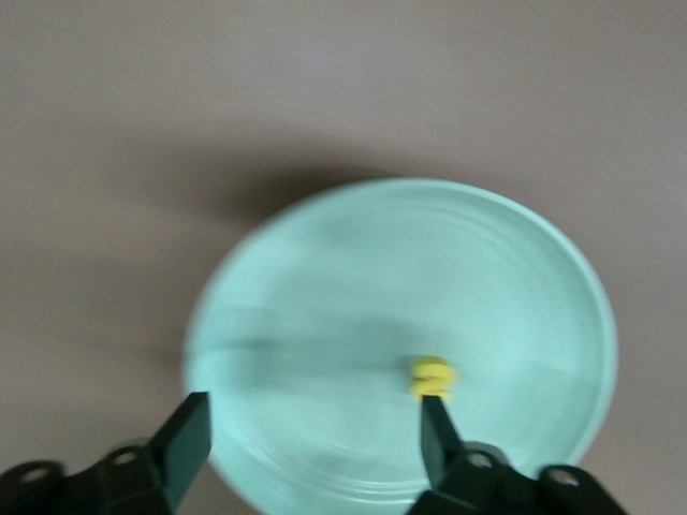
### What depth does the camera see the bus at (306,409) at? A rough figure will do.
Can't see any bus.

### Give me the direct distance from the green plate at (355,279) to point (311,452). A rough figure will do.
Roughly 0.10 meters.

